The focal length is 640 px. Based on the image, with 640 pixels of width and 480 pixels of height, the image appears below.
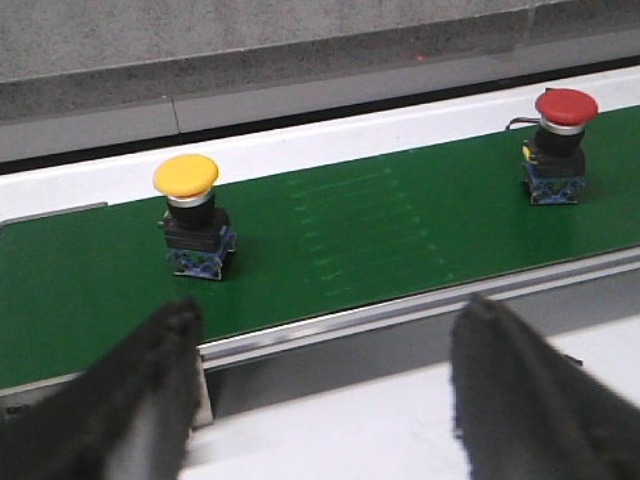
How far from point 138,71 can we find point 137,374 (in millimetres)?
550

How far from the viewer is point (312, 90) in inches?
25.98

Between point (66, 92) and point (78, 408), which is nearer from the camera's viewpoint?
point (78, 408)

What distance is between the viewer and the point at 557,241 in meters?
0.42

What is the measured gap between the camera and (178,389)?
0.10 m

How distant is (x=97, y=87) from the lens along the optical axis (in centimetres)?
59.4

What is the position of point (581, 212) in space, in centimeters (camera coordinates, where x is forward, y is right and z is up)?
(43.9, 17.8, 1.9)

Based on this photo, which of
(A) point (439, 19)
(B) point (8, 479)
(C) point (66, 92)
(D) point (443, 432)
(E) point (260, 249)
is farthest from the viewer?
(A) point (439, 19)

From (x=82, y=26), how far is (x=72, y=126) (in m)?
0.11

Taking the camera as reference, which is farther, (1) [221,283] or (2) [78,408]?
(1) [221,283]

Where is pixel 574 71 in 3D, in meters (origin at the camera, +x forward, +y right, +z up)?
(0.723, 0.291, 0.192)

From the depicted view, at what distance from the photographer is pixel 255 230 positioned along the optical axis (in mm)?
447

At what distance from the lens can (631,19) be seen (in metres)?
0.68

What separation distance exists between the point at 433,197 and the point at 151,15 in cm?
38.9

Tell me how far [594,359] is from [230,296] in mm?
246

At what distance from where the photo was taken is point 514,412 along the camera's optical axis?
93mm

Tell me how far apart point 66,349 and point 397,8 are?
0.47 metres

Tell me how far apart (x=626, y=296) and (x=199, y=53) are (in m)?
0.42

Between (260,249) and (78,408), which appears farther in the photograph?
(260,249)

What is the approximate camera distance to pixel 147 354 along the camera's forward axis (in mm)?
96

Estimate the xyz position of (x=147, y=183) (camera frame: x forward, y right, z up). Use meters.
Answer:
(0.610, -0.162, 0.054)

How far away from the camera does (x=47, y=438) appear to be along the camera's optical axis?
74 millimetres

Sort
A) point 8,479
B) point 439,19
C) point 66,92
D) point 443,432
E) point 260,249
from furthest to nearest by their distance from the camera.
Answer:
1. point 439,19
2. point 66,92
3. point 260,249
4. point 443,432
5. point 8,479
